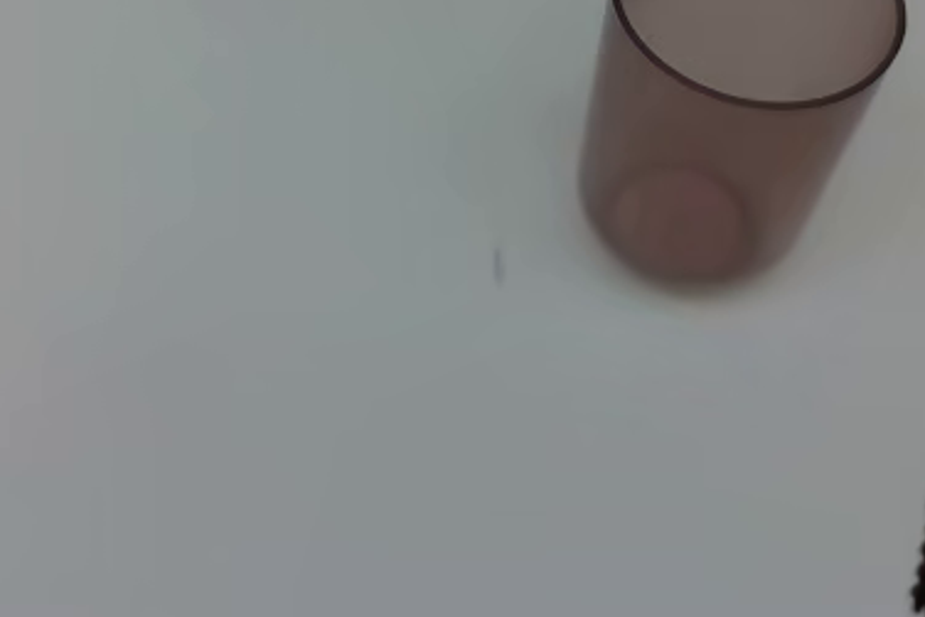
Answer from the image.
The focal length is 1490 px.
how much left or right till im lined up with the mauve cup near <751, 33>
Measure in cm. 9.1 right
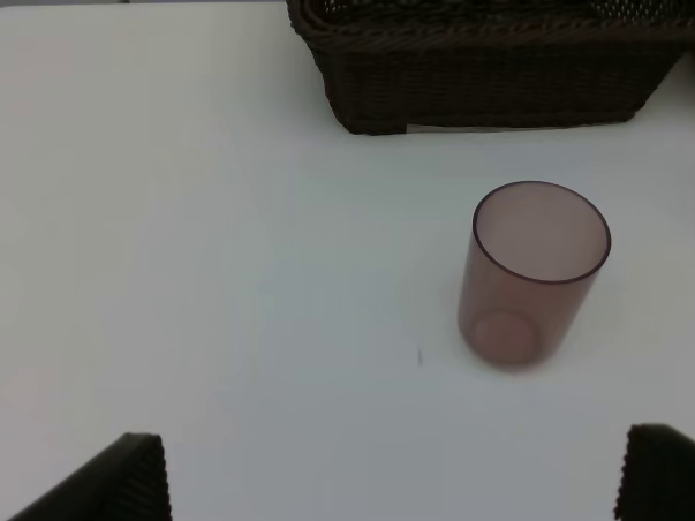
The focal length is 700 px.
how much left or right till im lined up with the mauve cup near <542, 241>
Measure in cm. 9.1 right
